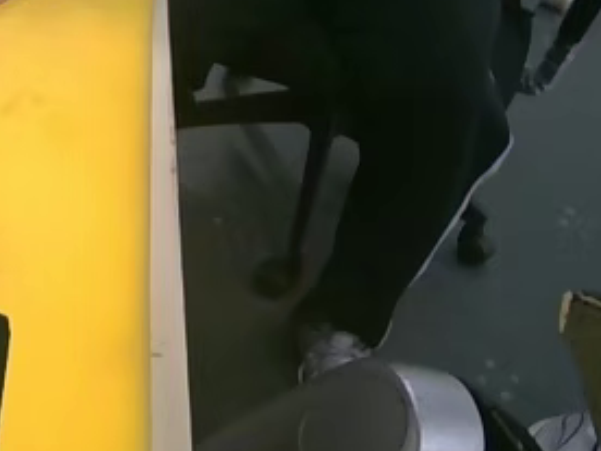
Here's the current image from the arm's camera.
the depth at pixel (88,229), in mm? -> About 258 mm
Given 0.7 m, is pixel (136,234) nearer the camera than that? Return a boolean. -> True
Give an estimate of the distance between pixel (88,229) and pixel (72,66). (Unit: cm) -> About 7.9 cm
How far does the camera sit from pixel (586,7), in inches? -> About 43.2 in
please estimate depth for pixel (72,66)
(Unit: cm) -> About 30.7 cm
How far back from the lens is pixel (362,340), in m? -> About 1.095 m
